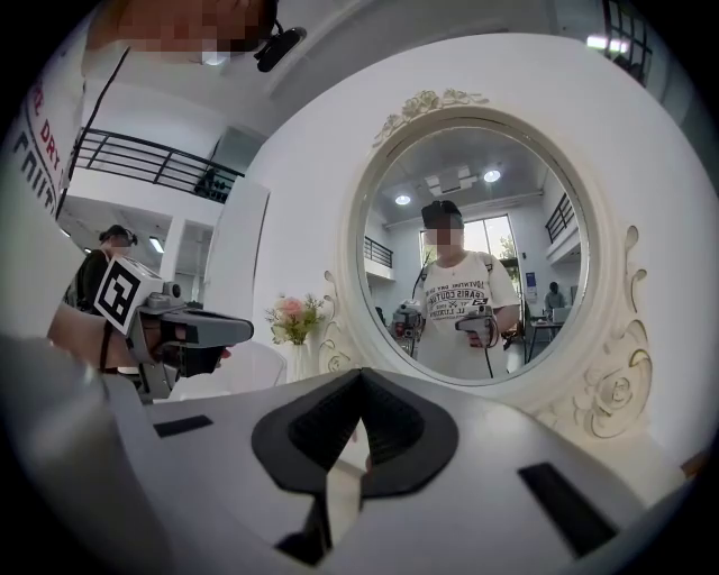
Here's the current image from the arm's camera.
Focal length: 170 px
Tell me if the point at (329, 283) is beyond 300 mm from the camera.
yep

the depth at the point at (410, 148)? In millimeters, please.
The point at (410, 148) sits about 357 mm away.

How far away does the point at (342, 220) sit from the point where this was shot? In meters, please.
0.41 m from the camera.

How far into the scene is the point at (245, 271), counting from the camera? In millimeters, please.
It's 912 mm away.

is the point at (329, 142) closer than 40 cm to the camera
nope

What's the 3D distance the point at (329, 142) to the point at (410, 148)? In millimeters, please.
Roughly 423 mm in a straight line.

